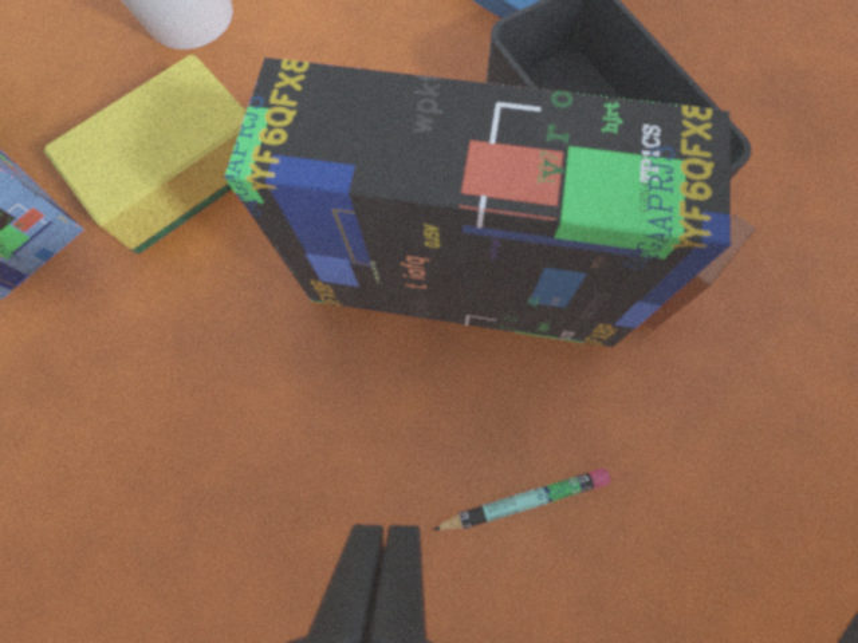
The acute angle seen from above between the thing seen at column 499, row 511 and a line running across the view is 16°.
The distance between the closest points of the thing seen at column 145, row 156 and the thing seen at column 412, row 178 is 57 mm.
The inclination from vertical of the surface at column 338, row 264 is 0°.
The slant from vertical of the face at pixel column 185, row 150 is 90°.
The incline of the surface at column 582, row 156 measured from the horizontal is 0°.
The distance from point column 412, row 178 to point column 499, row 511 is 163 mm.
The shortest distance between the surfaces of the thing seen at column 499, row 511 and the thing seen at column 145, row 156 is 225 mm.
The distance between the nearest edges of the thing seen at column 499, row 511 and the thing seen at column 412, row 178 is 64 mm.
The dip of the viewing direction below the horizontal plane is 72°.
